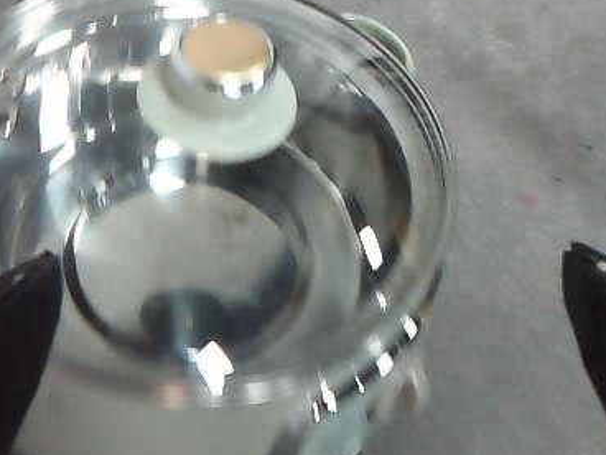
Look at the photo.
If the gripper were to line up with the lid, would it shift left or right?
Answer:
left
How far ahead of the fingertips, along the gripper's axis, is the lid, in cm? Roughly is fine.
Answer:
30cm
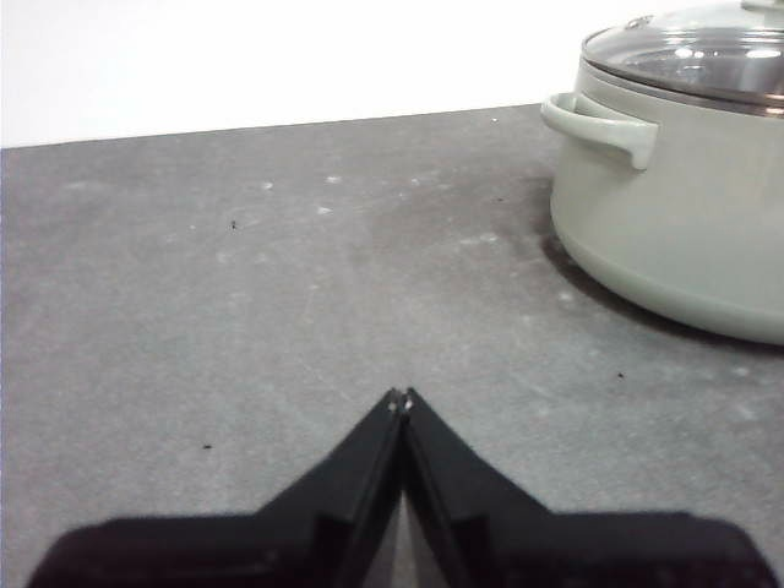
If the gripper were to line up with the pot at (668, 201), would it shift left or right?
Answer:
right
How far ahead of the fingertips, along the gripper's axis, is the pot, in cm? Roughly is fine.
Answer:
17cm
